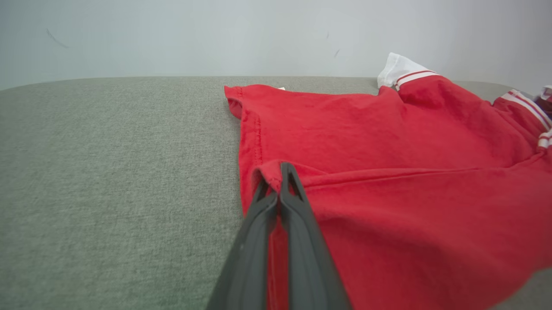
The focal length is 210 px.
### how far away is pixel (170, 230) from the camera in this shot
11.8 cm.

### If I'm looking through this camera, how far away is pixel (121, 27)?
36.8 cm.

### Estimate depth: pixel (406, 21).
46.7 cm.

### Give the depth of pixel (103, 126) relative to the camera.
18.1 cm.

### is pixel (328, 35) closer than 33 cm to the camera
No.

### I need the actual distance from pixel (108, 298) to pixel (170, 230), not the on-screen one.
4.0 cm.

